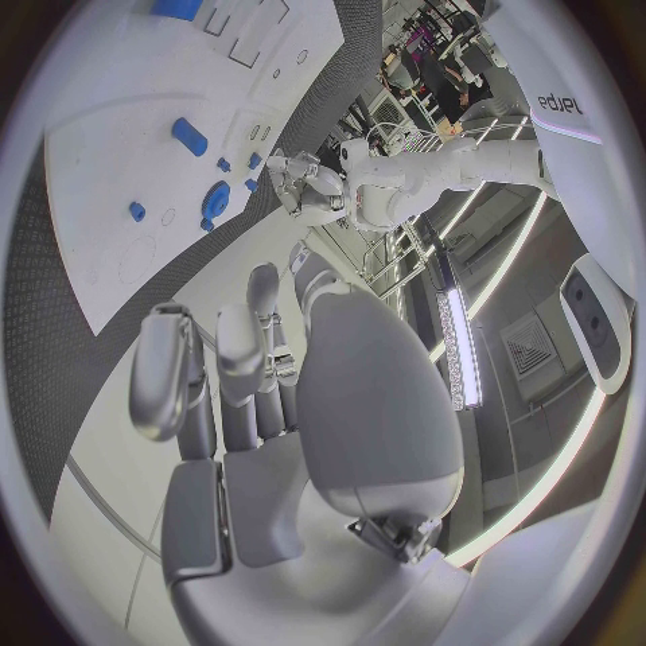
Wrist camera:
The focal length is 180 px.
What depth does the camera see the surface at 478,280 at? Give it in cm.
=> about 211.0 centimetres
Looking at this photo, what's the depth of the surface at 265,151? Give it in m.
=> about 0.299 metres
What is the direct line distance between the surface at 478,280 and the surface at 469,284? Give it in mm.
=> about 165 millimetres
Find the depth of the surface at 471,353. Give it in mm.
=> about 470 millimetres
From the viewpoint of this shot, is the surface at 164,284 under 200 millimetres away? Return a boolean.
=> false
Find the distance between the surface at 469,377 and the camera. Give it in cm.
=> about 46.0 centimetres
